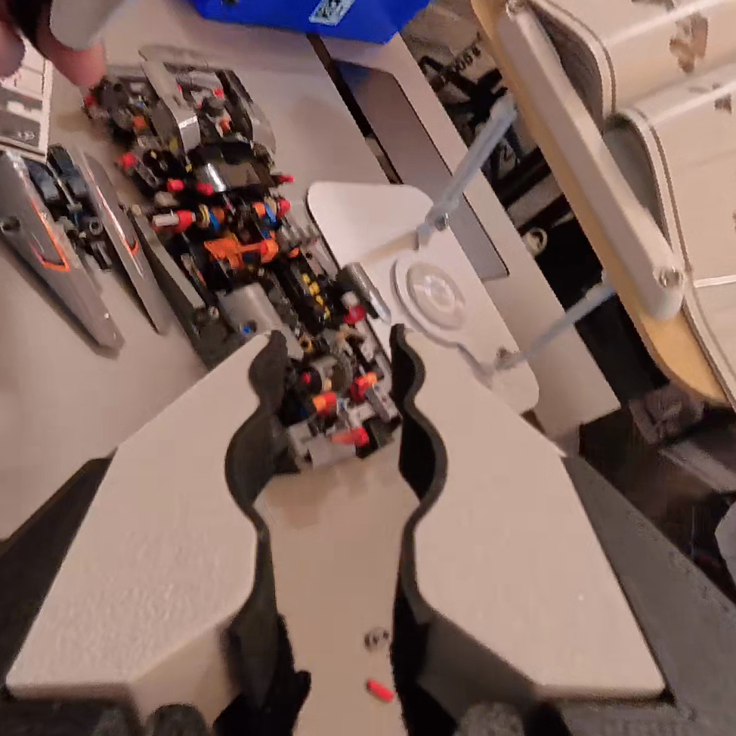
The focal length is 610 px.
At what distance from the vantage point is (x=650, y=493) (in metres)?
0.482

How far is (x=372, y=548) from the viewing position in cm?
34.7

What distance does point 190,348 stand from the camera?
33.2 cm

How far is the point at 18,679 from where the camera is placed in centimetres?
6.0

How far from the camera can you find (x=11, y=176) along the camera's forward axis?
286mm
